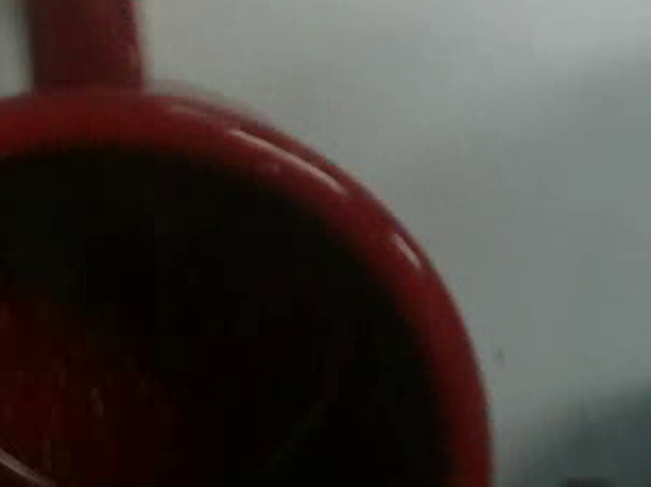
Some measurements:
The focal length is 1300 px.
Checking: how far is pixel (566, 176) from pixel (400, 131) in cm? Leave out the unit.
3.0
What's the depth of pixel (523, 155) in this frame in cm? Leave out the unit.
23.3
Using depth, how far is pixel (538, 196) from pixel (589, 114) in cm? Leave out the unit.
1.6
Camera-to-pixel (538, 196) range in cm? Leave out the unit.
23.5
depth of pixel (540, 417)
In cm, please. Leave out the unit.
24.4
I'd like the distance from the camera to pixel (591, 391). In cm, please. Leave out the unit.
24.4
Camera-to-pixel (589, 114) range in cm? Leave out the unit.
23.2
